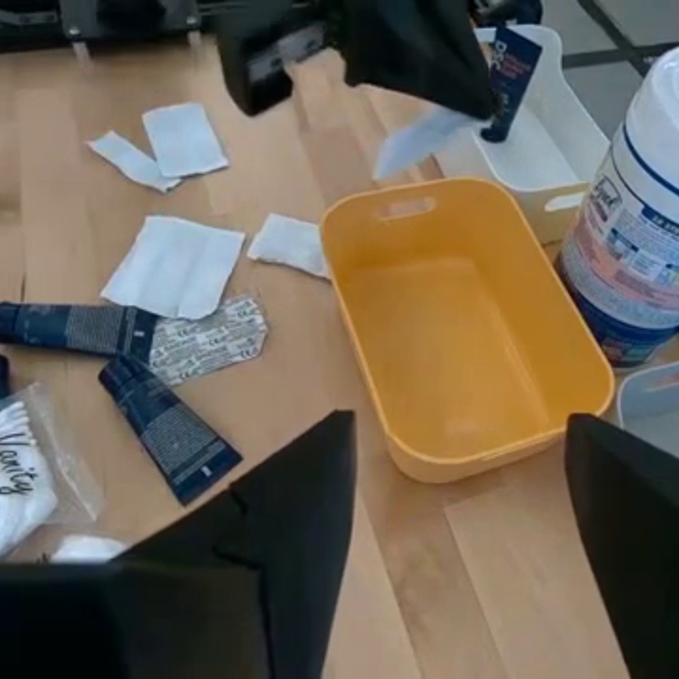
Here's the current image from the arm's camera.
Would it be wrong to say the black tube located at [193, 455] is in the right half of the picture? yes
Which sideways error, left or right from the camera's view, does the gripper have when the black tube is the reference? right
